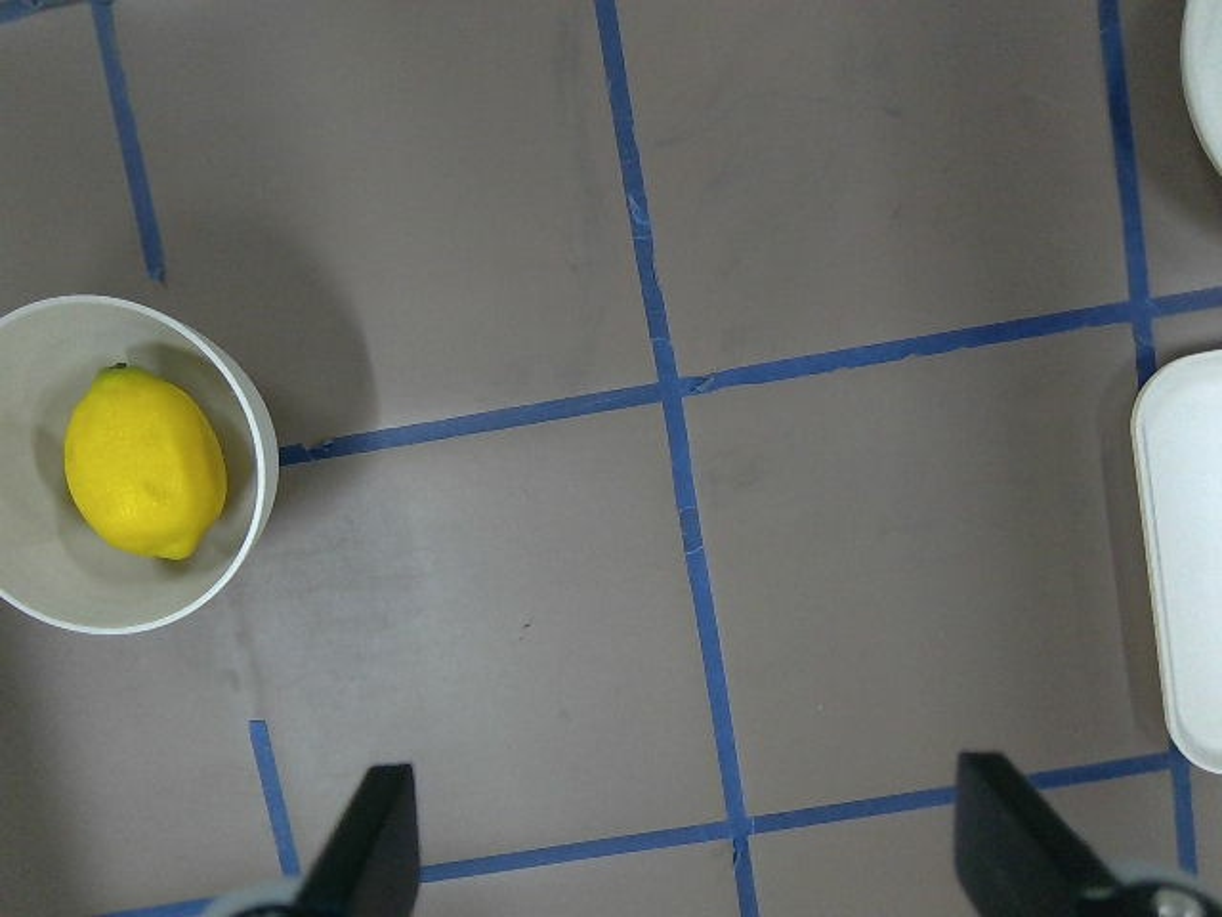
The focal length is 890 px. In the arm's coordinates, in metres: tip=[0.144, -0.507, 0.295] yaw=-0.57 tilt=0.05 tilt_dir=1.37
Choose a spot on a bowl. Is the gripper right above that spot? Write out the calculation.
Bowl: at (65, 577)
Spot straight below the gripper: (651, 533)
Gap right in the picture ≈ -0.276 m
Gap up in the picture ≈ -0.010 m
Picture right, in the arm's axes = (cos(yaw), sin(yaw)) = (cos(-0.57), sin(-0.57)) = (0.842, -0.540)
Picture up, in the arm's axes = (-sin(yaw), cos(yaw)) = (0.540, 0.842)
Move = gap right · picture right + gap up · picture up = -0.276 · (0.842, -0.540) + (-0.010) · (0.540, 0.842) = (-0.238, 0.141) m
Target = tip + move = (0.144, -0.507) + (-0.238, 0.141) = (-0.094, -0.366) m
Distance to move = √((-0.238)² + 0.141²) = 0.277 m
Lined up (within 0.02 m)? 0.277 ≥ 0.02, so no
